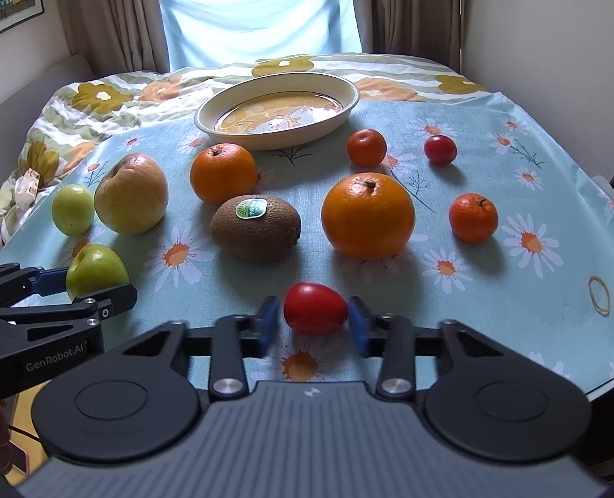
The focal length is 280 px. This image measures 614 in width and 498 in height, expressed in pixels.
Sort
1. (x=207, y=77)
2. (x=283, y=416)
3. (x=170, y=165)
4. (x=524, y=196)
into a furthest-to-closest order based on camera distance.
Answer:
(x=207, y=77), (x=170, y=165), (x=524, y=196), (x=283, y=416)

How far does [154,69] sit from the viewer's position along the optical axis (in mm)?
1314

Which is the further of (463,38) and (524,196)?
(463,38)

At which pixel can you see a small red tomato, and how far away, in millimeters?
(315, 308), 130 millimeters

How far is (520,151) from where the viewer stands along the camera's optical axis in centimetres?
27.0

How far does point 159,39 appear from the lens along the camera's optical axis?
1.189 metres

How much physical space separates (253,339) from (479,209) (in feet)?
0.560

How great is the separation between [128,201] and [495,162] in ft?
1.164

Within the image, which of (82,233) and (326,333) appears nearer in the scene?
(326,333)

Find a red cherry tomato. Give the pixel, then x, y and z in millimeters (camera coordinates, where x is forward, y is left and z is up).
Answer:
(440, 150), at (242, -123, 80)

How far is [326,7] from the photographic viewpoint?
1196mm

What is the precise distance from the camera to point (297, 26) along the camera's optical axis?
127.2cm

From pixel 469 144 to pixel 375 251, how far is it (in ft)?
0.700

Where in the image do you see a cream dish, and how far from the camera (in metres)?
(276,139), 0.258 metres

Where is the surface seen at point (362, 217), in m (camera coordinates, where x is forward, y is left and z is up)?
(0.163, -0.030, 0.010)

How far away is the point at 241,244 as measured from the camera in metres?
0.179

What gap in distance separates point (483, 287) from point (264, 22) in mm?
1665

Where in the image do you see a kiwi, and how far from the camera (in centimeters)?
[255,225], 17.5 centimeters

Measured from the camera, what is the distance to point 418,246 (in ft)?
0.639

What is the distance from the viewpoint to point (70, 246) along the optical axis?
0.744 feet

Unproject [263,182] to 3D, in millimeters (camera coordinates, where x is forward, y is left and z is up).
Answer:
(256, 43, 49)
